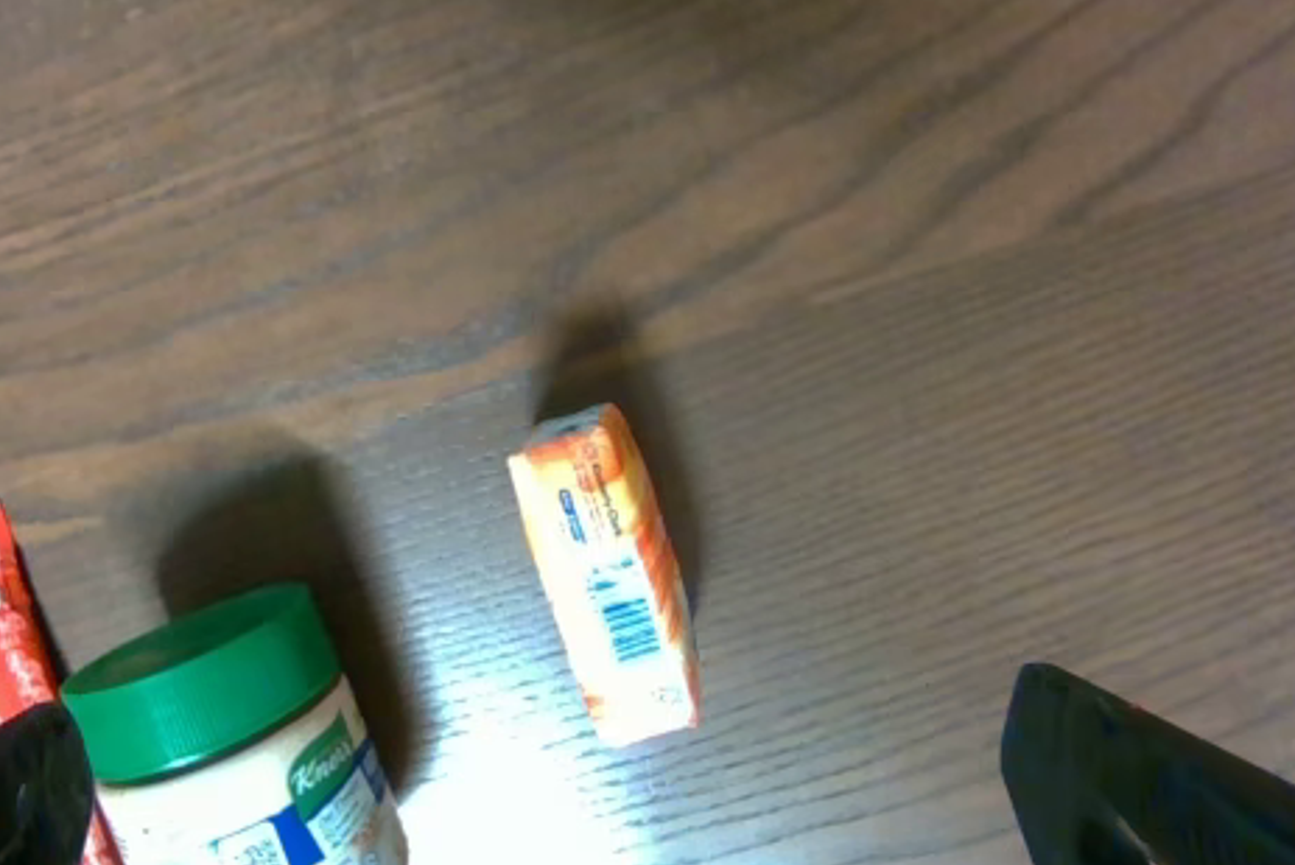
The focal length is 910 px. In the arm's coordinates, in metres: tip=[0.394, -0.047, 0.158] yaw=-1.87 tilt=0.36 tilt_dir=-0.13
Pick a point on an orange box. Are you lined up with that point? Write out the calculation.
Orange box: at (583, 491)
Going straight down, the gripper lands at: (555, 548)
Error right in the picture: about 0.006 m
Error up in the picture: about 0.013 m
Picture right, in the arm's axes = (cos(yaw), sin(yaw)) = (cos(-1.87), sin(-1.87)) = (-0.295, -0.956)
Picture up, in the arm's axes = (-sin(yaw), cos(yaw)) = (0.956, -0.295)
Move = error right * picture right + error up * picture up = 0.006 * (-0.295, -0.956) + 0.013 * (0.956, -0.295) = (0.011, -0.010) m
Target = tip + move = (0.394, -0.047) + (0.011, -0.010) = (0.405, -0.057) m
Distance to move = sqrt(0.011^2 + (-0.010)^2) = 0.015 m
Lined up (within 0.02 m)? 0.015 < 0.02, so yes
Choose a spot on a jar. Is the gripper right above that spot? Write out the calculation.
Jar: at (241, 788)
Going straight down, the gripper lands at: (555, 548)
Error right in the picture: about -0.072 m
Error up in the picture: about -0.056 m
Picture right, in the arm's axes = (cos(yaw), sin(yaw)) = (cos(-1.87), sin(-1.87)) = (-0.295, -0.956)
Picture up, in the arm's axes = (-sin(yaw), cos(yaw)) = (0.956, -0.295)
Move = error right * picture right + error up * picture up = -0.072 * (-0.295, -0.956) + (-0.056) * (0.956, -0.295) = (-0.032, 0.085) m
Target = tip + move = (0.394, -0.047) + (-0.032, 0.085) = (0.362, 0.038) m
Distance to move = sqrt((-0.032)^2 + 0.085^2) = 0.091 m
Lined up (within 0.02 m)? 0.091 >= 0.02, so no
